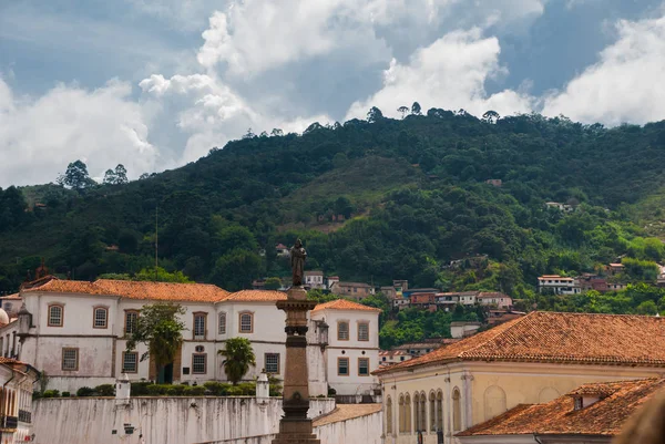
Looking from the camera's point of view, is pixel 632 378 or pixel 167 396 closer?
pixel 632 378

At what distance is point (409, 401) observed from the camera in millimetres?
39750

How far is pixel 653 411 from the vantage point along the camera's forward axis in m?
2.38

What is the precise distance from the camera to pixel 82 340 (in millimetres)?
61969

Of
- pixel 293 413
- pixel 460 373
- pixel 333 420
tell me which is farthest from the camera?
pixel 333 420

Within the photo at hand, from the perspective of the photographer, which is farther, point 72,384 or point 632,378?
point 72,384

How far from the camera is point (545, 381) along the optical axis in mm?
35250

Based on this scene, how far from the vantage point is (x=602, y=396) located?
28.8 meters

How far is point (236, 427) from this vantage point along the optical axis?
192 ft

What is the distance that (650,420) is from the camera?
2379mm

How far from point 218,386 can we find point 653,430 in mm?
59735

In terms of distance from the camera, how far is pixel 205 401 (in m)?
58.3

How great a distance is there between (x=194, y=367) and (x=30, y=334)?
10.8 meters

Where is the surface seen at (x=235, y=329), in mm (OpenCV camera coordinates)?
(-6365, 7056, 65500)

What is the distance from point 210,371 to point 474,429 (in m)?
34.2

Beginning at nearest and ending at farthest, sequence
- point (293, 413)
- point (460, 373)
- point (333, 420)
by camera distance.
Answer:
point (293, 413), point (460, 373), point (333, 420)

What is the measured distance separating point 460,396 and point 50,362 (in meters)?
33.7

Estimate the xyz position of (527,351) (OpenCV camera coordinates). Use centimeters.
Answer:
(688, 458, 3528)

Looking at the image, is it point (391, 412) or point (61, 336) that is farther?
point (61, 336)

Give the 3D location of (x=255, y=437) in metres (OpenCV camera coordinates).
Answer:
(-3.70, 10.38, 47.94)

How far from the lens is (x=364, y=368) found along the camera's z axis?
68.6 m

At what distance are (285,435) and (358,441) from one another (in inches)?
945

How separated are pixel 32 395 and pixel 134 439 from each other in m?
6.30
